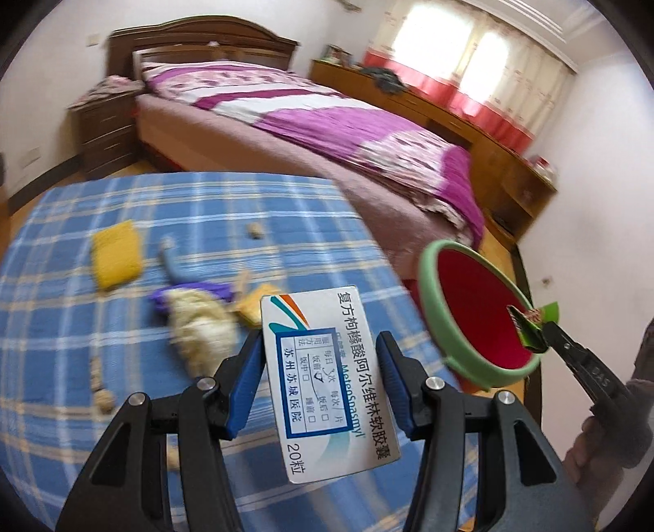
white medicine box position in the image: (327, 380)
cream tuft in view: yes
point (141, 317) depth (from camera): 0.18 m
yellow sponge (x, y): (115, 258)
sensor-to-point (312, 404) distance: 0.09 m
